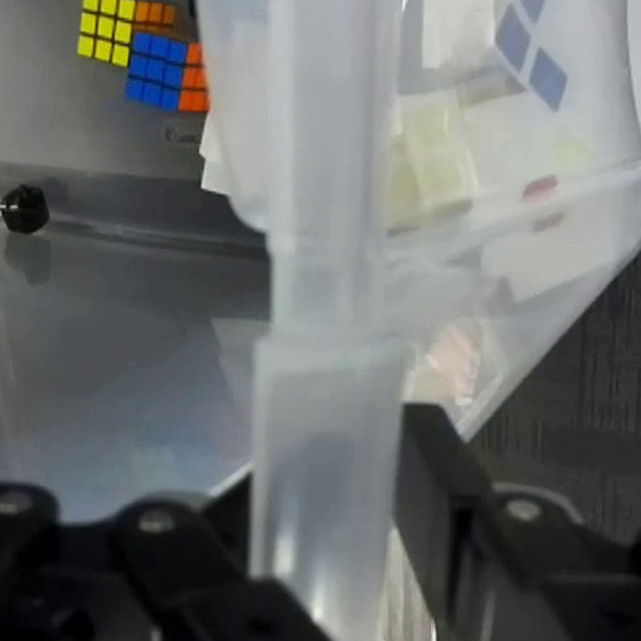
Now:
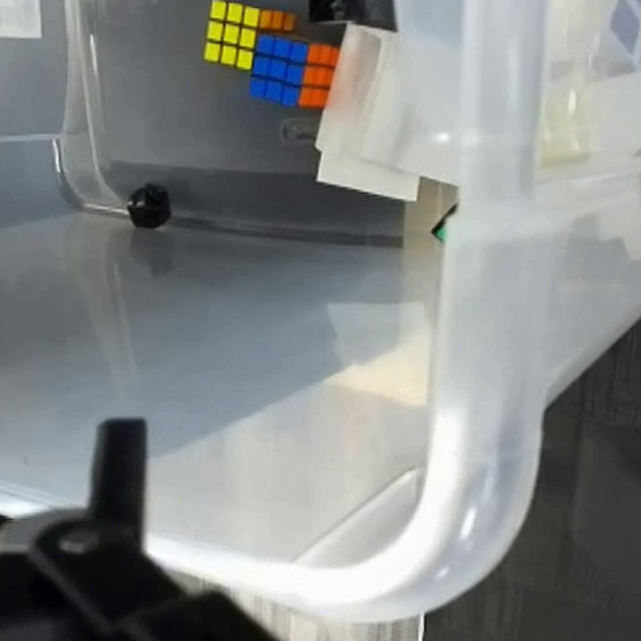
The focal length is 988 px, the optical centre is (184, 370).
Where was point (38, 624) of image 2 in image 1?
on the gripper
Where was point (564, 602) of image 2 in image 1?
hidden
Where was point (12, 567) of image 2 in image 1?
on the gripper
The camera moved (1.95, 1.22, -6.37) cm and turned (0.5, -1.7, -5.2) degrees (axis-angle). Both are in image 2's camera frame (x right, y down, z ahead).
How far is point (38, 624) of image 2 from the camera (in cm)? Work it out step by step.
Match in image 1: it moves with the camera, so can't triangulate
Estimated depth ≈ 11.2 cm
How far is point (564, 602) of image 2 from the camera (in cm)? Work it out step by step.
Match in image 1: hidden, so can't triangulate
Estimated depth ≈ 149.2 cm
